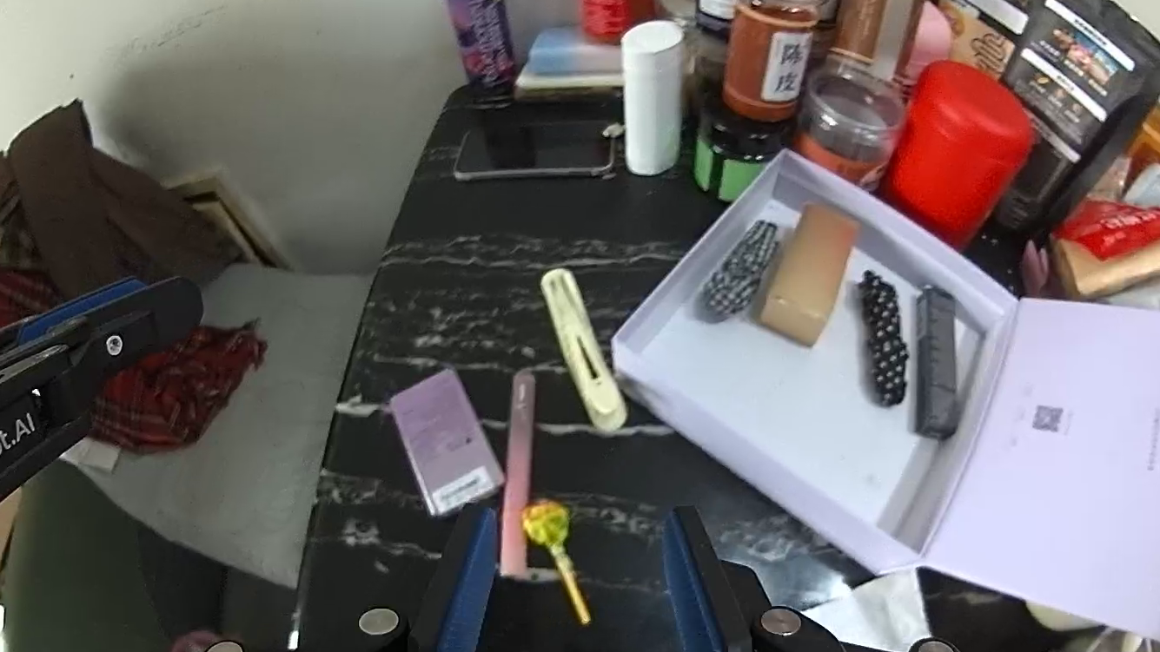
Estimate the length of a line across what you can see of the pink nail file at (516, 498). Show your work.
Real size: about 13.2 cm
Endpoints: (512, 575), (523, 370)
Size in the image = sqrt((523 - 512)^2 + (575 - 370)^2) = 205 px
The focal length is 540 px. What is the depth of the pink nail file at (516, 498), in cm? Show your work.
Distance = focal length * real size / size in the image = 540 * 13.2 / 205 = 34.8 cm
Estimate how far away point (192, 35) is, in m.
0.439
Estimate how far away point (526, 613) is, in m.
0.300
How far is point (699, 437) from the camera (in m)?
0.323
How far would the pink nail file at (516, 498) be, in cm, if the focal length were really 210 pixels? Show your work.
Distance = focal length * real size / size in the image = 210 * 13.2 / 205 = 13.5 cm
